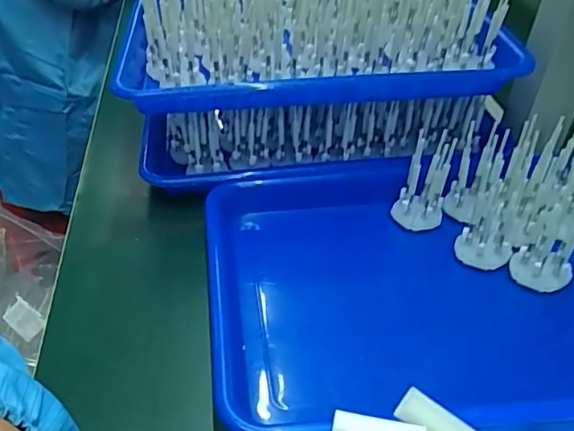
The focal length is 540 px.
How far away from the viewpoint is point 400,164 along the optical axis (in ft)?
1.607

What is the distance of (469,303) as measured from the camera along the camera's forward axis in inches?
16.83

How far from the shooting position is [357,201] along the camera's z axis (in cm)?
48.0

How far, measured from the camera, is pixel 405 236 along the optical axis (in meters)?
0.461

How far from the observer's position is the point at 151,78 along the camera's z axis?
0.500 m

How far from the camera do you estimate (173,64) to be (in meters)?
0.462

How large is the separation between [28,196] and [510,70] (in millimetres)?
1119

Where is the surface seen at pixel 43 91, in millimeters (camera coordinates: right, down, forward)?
(-503, -251, 1094)

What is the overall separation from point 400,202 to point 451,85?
9.5 cm

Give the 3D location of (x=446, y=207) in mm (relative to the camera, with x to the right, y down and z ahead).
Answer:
(128, -3, 472)

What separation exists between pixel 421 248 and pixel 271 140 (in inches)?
7.28

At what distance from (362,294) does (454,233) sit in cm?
8.5

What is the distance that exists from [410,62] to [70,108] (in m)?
0.834

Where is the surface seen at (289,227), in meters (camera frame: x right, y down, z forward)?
(0.000, 0.013, 0.469)

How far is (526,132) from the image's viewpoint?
0.455 metres

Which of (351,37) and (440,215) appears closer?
(440,215)

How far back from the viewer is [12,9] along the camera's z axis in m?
1.034

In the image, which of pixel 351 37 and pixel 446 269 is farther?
pixel 351 37

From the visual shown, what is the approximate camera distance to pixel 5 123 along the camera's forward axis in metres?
1.157

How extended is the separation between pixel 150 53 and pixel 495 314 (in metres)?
0.365
